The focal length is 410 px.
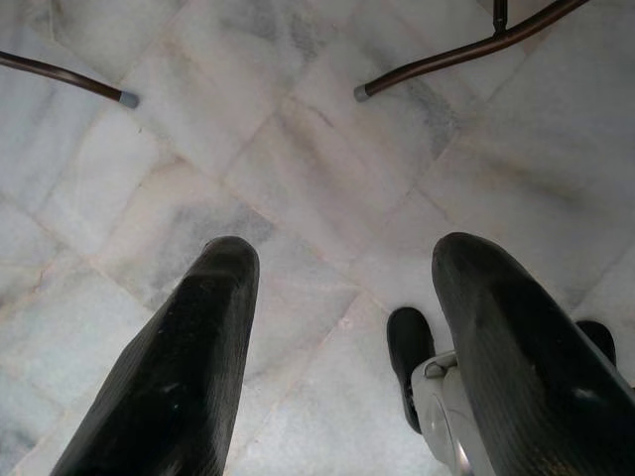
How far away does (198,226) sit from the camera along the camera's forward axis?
2.298 feet

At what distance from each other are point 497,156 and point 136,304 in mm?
665

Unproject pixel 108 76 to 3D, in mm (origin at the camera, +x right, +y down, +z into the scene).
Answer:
(-396, -301, 747)

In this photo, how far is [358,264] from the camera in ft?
2.192

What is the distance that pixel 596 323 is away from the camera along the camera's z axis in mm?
633

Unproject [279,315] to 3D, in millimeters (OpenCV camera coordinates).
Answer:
(-69, 130, 671)

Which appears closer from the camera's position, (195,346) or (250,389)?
(195,346)

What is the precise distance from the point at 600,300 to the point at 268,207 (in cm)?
55.7

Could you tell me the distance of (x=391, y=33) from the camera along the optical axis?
2.309 feet

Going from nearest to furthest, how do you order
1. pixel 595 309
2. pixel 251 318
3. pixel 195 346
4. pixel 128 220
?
pixel 195 346, pixel 251 318, pixel 595 309, pixel 128 220

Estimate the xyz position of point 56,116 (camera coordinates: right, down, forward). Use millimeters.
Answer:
(-496, -228, 750)

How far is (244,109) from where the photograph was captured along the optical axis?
0.714 meters

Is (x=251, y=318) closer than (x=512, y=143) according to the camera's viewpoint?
Yes

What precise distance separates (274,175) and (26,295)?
0.497 meters

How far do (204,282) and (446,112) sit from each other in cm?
68.8

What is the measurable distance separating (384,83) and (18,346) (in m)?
0.779

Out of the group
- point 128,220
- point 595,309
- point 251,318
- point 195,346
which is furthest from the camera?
point 128,220

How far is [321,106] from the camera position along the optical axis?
0.702 meters

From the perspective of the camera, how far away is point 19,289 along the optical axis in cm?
72.3

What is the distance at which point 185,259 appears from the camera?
27.47 inches

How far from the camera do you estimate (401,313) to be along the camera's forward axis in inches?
25.36

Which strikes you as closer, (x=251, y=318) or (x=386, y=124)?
(x=251, y=318)

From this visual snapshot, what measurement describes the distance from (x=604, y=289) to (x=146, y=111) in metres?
0.835
